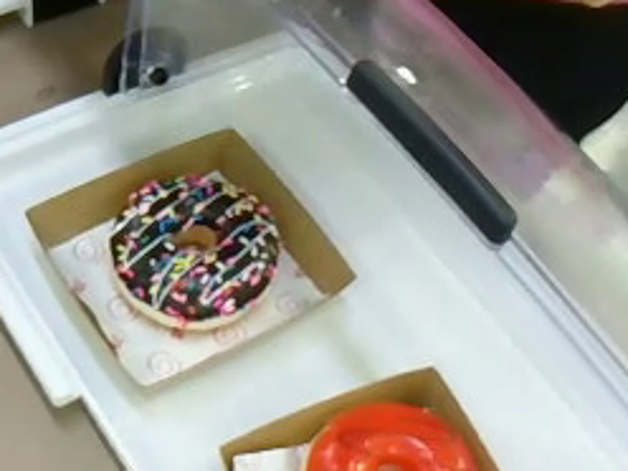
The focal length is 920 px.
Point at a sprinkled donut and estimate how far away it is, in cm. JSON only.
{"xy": [196, 246], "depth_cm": 49.8}
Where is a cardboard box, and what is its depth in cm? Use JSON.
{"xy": [89, 203], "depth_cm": 52.0}
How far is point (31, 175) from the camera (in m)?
0.538
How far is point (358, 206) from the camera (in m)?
0.569
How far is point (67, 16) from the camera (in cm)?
63.9
